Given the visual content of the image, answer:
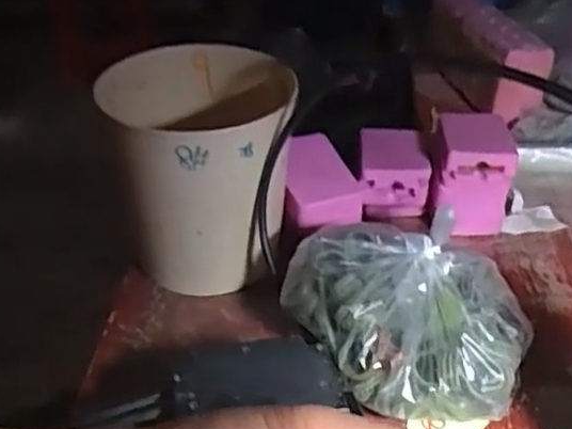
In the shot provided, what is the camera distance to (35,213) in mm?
2034

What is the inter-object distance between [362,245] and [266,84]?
129 mm

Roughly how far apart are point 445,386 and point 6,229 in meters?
1.887

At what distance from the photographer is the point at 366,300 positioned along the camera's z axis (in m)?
0.374

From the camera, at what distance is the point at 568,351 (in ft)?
1.360

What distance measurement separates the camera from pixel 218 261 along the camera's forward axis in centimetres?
43.6

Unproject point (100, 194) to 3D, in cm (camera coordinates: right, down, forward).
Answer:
(-52.0, -4.9, 202.0)

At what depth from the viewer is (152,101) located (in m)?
0.475

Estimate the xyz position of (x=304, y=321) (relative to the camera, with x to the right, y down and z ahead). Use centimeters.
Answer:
(1.0, 5.9, 38.4)

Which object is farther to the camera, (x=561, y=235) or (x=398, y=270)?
(x=561, y=235)

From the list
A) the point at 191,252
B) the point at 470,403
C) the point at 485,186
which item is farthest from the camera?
the point at 485,186

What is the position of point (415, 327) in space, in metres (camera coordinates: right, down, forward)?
(0.068, 0.060, 0.375)

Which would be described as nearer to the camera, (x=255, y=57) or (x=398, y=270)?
(x=398, y=270)

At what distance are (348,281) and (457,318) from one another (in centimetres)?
6.0

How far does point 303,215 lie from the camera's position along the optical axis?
0.471 metres

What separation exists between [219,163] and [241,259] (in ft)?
0.243

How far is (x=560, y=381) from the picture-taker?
398 millimetres

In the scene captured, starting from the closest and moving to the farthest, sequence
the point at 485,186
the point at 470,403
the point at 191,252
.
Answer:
the point at 470,403 → the point at 191,252 → the point at 485,186

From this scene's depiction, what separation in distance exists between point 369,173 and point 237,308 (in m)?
0.131

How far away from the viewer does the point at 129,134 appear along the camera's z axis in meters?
0.387

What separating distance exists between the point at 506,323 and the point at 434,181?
14.7 cm

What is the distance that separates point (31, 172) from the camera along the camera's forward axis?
2081mm
